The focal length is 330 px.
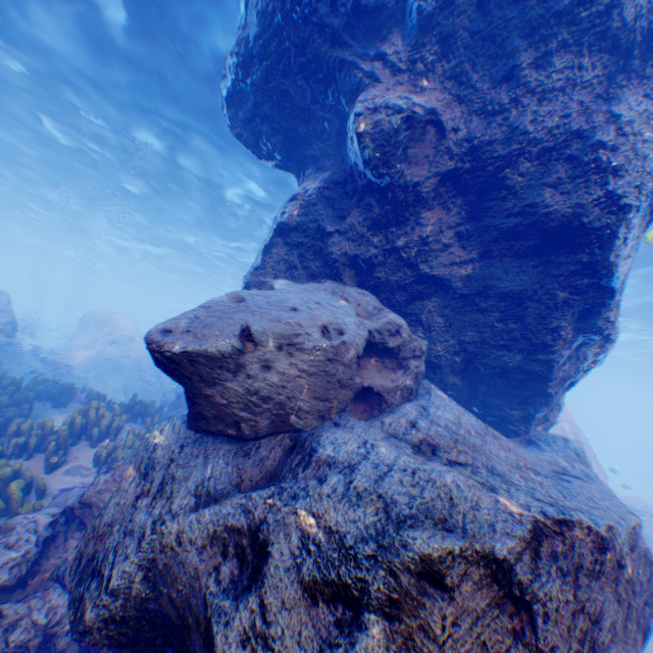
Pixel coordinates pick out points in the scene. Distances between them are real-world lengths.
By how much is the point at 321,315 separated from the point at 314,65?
427 centimetres

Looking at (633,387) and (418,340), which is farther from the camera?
(633,387)

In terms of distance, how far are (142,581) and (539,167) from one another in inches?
252

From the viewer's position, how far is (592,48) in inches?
168

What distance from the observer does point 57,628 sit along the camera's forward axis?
3637 mm

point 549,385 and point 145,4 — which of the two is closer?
point 549,385

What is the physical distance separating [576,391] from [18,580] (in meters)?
94.1

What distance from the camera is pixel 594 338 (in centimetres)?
530

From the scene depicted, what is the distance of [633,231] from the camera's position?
4.32 meters

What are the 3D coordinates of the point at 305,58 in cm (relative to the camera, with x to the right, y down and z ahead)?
(-34, -433, 528)

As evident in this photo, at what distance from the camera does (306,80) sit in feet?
18.2

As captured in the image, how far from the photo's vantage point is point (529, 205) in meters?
4.71

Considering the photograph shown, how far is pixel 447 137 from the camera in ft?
15.6

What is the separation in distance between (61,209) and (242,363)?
1275 inches

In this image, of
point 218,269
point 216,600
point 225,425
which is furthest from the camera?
point 218,269

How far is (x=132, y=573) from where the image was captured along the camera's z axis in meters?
2.42

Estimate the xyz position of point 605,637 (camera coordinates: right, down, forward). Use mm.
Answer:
(2063, 2297, 2414)

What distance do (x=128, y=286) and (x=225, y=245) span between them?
43398 millimetres

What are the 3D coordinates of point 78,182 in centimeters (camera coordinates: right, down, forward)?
(-1578, -917, 2073)

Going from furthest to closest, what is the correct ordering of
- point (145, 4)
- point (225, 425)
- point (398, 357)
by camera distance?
point (145, 4)
point (398, 357)
point (225, 425)

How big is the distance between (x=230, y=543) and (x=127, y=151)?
1937 centimetres

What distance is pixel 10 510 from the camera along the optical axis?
16.6 feet

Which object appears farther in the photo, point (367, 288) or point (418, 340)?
point (367, 288)
